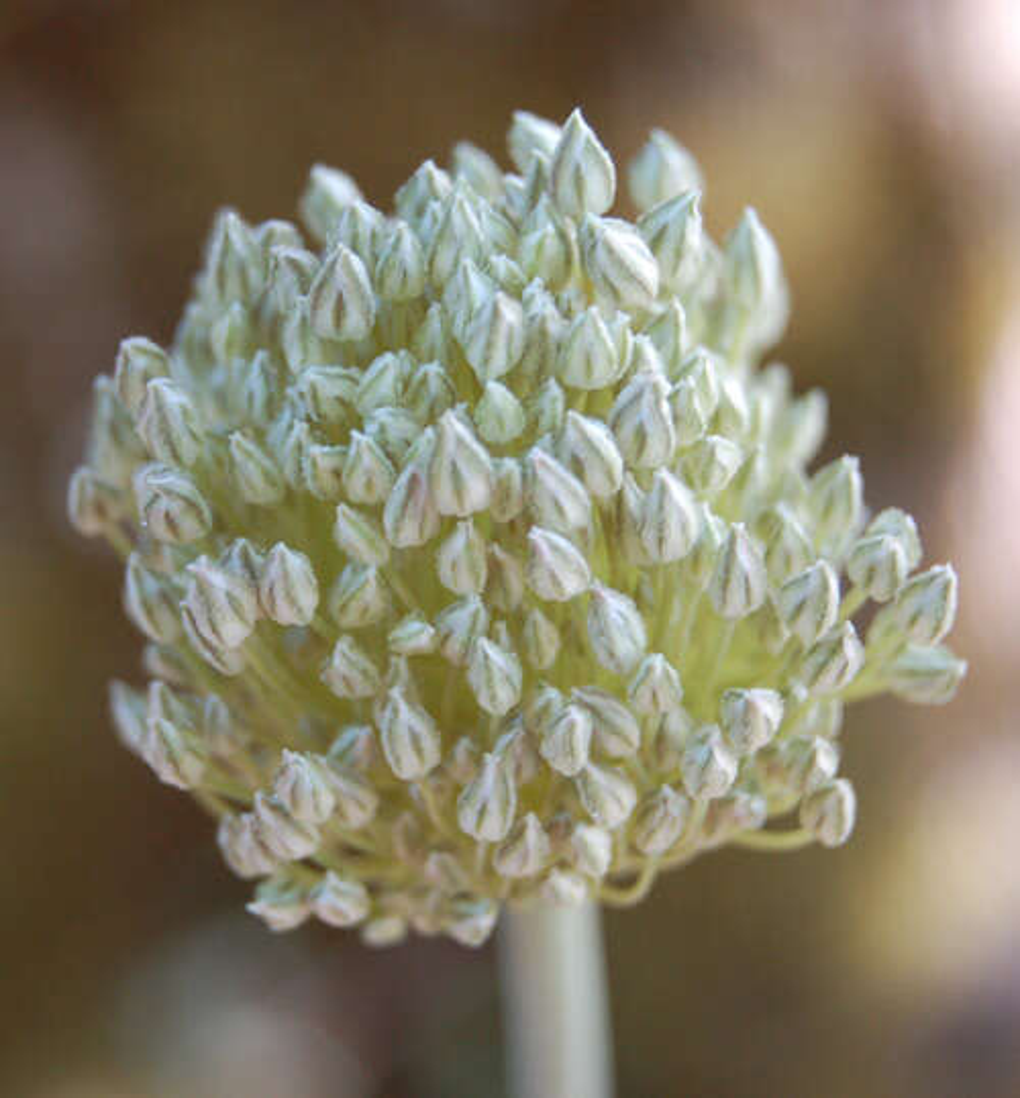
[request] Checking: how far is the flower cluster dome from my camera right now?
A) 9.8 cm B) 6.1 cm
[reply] A) 9.8 cm
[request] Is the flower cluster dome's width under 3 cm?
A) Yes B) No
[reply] B) No
